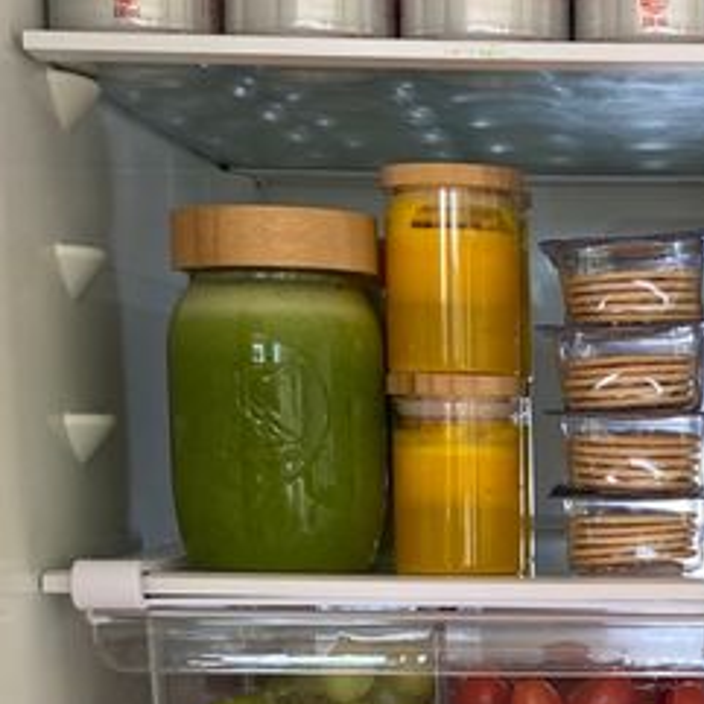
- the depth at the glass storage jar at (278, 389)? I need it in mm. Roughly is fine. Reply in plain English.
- Maybe 1145 mm.
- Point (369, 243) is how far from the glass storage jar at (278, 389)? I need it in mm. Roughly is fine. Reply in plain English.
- Looks like 72 mm.
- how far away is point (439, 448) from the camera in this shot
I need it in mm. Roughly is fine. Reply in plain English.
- Looks like 1169 mm.
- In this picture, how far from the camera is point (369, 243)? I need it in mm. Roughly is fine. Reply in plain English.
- The depth is 1156 mm.
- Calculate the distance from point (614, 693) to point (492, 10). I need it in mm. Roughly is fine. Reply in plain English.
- 282 mm
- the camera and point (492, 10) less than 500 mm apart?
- No
